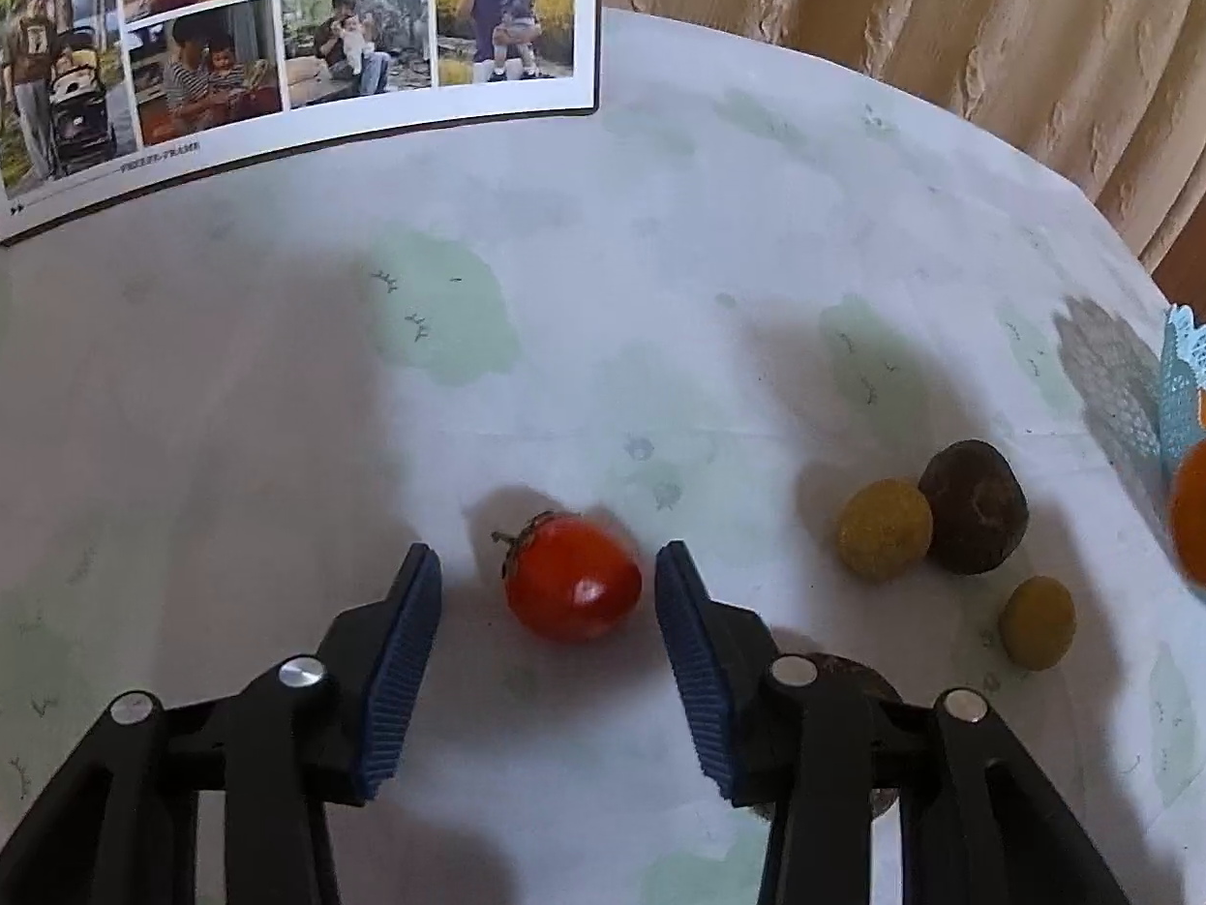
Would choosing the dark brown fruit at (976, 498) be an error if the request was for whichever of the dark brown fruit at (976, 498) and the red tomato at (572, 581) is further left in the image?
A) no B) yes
B
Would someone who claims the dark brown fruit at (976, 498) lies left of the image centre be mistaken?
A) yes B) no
A
